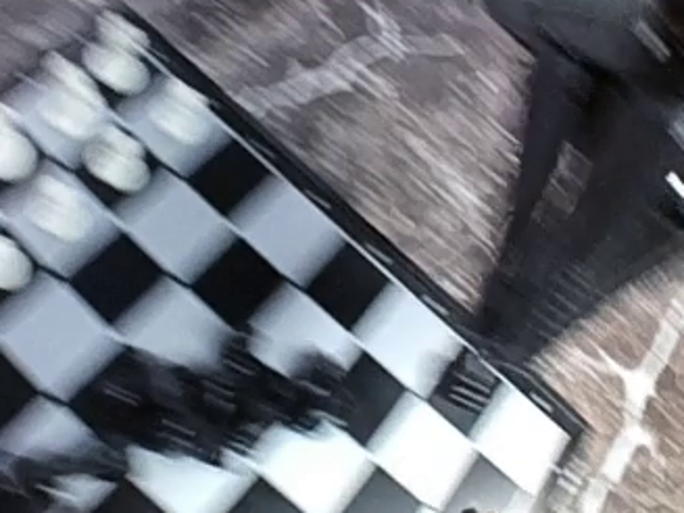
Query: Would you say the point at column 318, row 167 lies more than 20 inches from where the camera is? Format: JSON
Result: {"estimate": false}
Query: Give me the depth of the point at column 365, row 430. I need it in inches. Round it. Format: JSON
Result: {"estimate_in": 10}
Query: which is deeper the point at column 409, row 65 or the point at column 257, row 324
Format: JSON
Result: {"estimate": "point at column 409, row 65"}
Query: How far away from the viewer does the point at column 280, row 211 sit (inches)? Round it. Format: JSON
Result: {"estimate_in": 11}
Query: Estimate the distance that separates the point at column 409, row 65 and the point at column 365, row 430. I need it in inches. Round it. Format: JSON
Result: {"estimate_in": 8}
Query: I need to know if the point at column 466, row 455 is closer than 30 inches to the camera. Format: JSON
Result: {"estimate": true}
